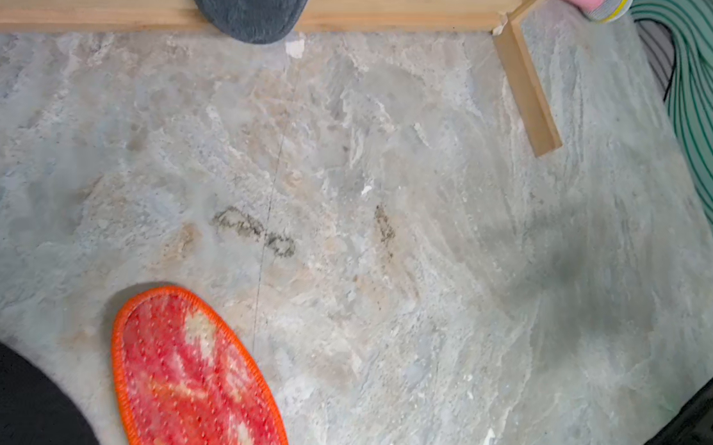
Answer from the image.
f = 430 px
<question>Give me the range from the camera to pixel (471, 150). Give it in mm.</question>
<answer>404 mm</answer>
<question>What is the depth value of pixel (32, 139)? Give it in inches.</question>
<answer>8.9 in</answer>
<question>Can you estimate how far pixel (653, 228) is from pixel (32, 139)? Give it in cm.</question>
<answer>61.4 cm</answer>
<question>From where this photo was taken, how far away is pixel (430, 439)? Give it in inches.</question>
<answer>11.9 in</answer>
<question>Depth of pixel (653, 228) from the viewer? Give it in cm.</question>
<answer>53.5 cm</answer>
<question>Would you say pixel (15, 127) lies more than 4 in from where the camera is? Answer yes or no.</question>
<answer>Yes</answer>
